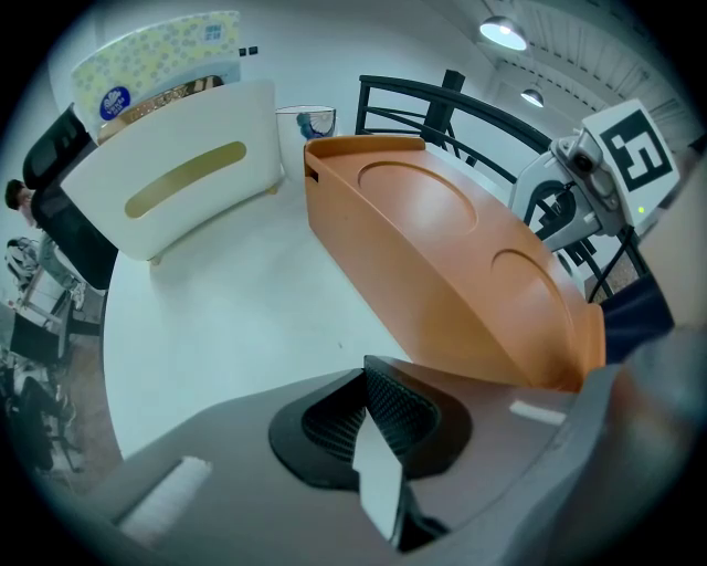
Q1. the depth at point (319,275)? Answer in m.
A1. about 0.192 meters

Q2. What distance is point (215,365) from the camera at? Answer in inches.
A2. about 5.3 inches

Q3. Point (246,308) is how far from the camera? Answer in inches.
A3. about 6.5 inches

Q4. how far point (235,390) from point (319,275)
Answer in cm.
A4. about 15.5 centimeters

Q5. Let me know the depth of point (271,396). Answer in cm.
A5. about 6.3 centimeters

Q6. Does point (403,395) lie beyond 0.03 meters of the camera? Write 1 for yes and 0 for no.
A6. 1

